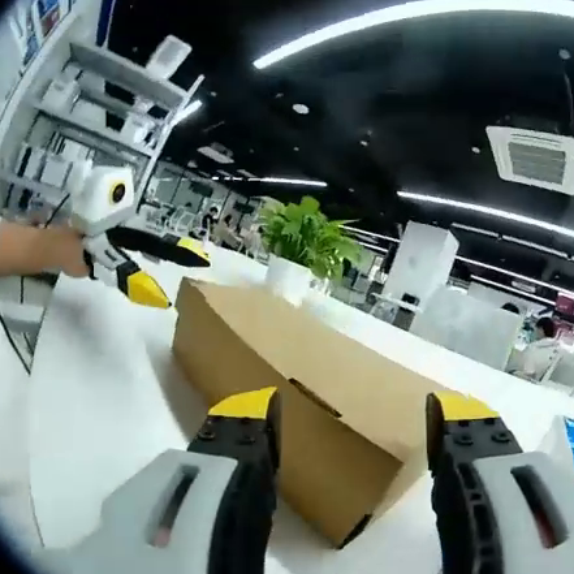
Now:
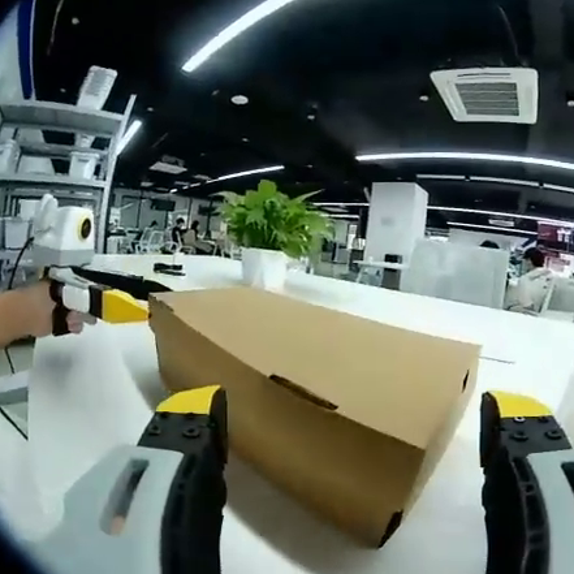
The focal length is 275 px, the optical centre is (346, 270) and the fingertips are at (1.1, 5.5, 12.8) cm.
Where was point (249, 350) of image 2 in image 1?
[270, 352]
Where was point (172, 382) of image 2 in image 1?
[186, 362]
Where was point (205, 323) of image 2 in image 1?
[231, 317]
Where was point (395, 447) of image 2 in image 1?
[378, 457]
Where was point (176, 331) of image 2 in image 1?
[203, 317]
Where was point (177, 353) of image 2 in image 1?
[196, 337]
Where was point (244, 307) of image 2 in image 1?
[264, 311]
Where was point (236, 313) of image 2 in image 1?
[257, 314]
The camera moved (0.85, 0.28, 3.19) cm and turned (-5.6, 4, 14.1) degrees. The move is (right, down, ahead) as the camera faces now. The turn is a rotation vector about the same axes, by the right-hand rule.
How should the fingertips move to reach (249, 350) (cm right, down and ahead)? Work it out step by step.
Same point in image 1: (270, 352)
Lens distortion: too large to triangulate
Depth by eye ≈ 14.3 cm
Right of the camera ≈ -5.4 cm
Down from the camera ≈ 4.5 cm
Offset = (right, down, depth) - fingertips = (-5.4, 4.5, 14.3) - (1.1, 5.5, 12.8) = (-6.5, -1.0, 1.5) cm
Between the fingers? no
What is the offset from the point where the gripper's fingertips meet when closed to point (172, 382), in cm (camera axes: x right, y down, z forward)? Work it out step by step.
Same point in image 1: (186, 362)
Lens distortion: too large to triangulate
Depth by eye ≈ 20.9 cm
Right of the camera ≈ -16.7 cm
Down from the camera ≈ 10.7 cm
Offset = (right, down, depth) - fingertips = (-16.7, 10.7, 20.9) - (1.1, 5.5, 12.8) = (-17.8, 5.2, 8.1) cm
Between the fingers? no
